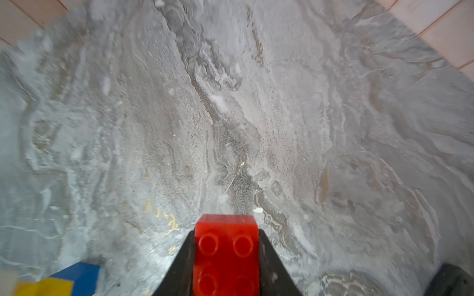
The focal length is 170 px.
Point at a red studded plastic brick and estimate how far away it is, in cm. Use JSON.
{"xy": [226, 234], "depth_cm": 8.0}
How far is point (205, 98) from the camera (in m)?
0.265
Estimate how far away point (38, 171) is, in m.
0.250
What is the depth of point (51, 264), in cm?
22.2
